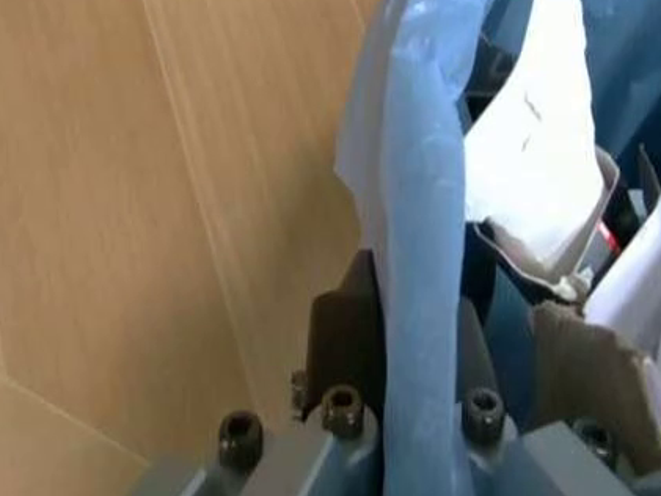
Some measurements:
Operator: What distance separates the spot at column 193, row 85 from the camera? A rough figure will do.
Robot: Roughly 35 cm.
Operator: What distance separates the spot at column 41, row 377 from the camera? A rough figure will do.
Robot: Roughly 31 cm.
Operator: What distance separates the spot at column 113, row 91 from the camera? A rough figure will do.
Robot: Roughly 35 cm.
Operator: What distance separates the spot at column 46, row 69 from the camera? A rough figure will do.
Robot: Roughly 35 cm.
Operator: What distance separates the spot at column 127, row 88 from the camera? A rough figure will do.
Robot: Roughly 35 cm.
